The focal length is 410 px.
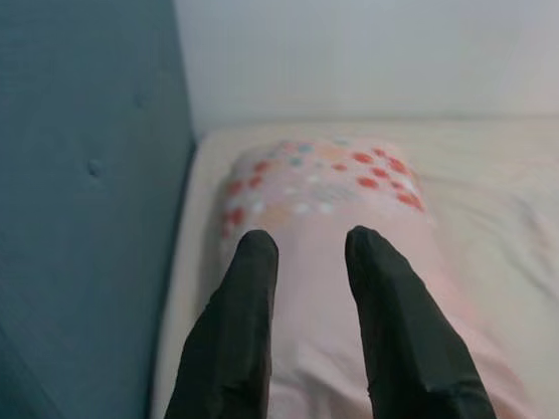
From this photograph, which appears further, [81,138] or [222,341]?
[81,138]

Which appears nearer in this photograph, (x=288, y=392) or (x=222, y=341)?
(x=222, y=341)

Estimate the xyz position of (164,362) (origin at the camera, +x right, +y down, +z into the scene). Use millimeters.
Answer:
(-150, 199, 532)

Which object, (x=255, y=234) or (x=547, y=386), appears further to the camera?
(x=547, y=386)

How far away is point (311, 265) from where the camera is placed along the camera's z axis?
18.14 inches

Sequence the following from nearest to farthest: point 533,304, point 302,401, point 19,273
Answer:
1. point 19,273
2. point 302,401
3. point 533,304

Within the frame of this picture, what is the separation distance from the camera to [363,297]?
87 millimetres

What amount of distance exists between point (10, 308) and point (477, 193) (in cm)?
84.4

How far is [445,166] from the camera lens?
3.076 feet

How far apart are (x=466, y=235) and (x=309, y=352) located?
1.579 feet

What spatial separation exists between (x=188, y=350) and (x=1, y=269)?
23.7 centimetres

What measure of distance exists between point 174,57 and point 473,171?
27.23 inches

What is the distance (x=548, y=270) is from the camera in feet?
2.20

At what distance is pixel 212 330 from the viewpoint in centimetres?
6.8

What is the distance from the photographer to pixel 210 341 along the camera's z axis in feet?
0.22

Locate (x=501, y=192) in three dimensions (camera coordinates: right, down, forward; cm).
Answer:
(46.1, -3.6, 86.5)

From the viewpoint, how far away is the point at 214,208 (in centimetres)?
81.1

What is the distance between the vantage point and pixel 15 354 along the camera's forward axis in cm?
26.3

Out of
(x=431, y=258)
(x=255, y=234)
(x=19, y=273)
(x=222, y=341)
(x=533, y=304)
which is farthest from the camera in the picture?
(x=533, y=304)

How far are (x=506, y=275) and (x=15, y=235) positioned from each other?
67.2 centimetres

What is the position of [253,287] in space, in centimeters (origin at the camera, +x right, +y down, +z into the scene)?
(-0.5, 1.5, 7.8)

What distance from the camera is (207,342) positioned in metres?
0.07

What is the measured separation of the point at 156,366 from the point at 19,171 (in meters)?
0.35
